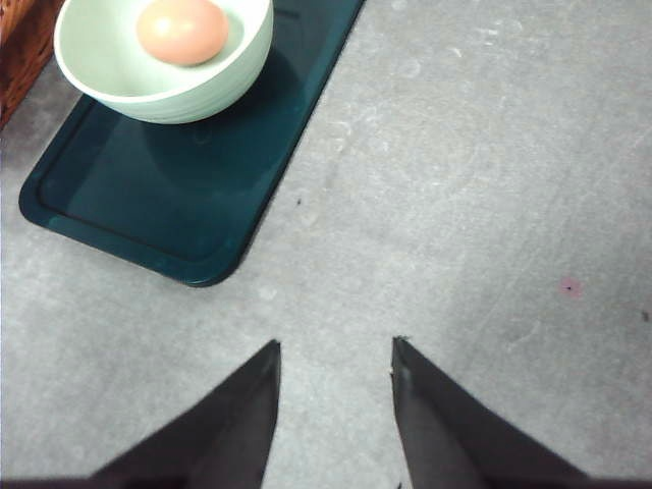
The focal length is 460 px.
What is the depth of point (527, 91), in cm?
28.7
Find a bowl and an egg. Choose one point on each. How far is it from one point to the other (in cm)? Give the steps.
Bowl: pixel (100, 55), depth ≈ 29.1 cm
Egg: pixel (184, 33), depth ≈ 29.2 cm
Gap across the image ≈ 5.5 cm
Depth gap = 29.2 − 29.1 = 0.1 cm
Distance = √(gap across the image² + depth gap²) = √(5.5² + 0.1²) = 5.5 cm
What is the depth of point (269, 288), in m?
0.267
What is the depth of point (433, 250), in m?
0.261
